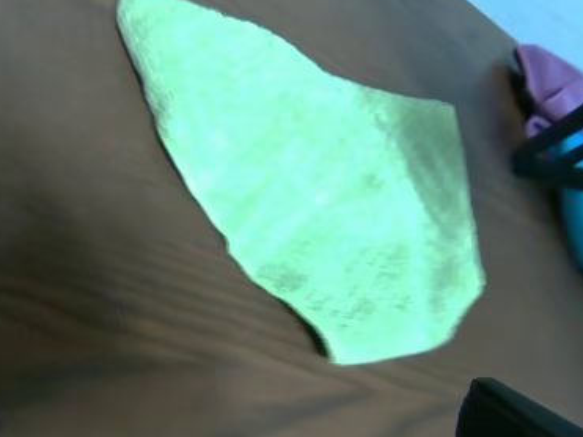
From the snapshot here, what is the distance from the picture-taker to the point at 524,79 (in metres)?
0.704

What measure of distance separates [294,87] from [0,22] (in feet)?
0.579

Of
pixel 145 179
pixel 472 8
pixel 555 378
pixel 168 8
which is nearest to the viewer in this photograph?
pixel 145 179

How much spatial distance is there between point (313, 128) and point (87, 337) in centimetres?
18.8

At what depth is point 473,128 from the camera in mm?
537

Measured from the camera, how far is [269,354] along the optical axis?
10.05 inches

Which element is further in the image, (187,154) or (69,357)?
(187,154)

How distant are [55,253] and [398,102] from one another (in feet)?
0.966

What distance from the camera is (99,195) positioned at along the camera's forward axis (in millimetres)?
224

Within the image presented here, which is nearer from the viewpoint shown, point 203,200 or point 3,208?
point 3,208

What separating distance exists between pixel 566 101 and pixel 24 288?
2.040 ft

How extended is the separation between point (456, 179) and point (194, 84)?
9.34 inches

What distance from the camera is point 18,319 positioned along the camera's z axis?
0.590 feet

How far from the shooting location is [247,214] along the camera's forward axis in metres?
0.275

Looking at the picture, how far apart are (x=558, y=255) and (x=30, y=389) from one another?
0.519 m

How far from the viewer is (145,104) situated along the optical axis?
10.33 inches

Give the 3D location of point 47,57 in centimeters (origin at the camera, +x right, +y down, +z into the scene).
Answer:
(-11.7, -7.8, 23.3)

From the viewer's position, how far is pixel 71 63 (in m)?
0.240

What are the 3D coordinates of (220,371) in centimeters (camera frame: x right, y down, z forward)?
(-3.3, 7.0, 23.2)

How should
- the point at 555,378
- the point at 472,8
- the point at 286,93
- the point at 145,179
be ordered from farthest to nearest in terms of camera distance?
the point at 472,8, the point at 555,378, the point at 286,93, the point at 145,179

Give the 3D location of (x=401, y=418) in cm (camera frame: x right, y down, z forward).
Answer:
(6.2, 11.5, 30.2)

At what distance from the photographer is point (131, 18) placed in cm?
26.9

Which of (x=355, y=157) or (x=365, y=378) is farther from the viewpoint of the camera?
(x=355, y=157)
